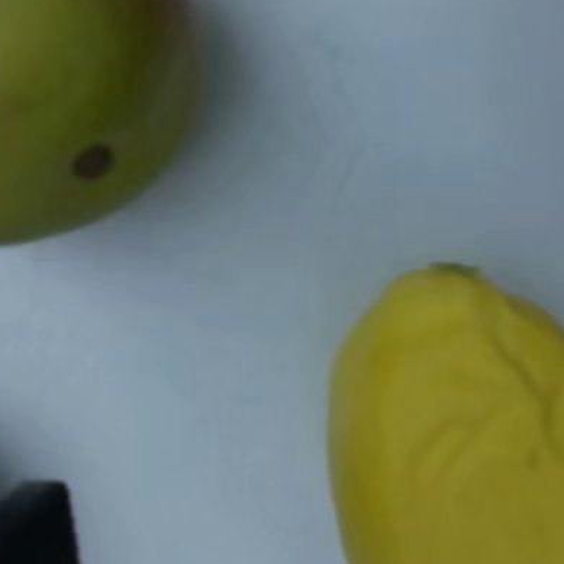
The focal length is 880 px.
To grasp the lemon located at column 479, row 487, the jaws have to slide right.
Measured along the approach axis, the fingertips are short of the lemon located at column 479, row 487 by 4.9 centimetres.
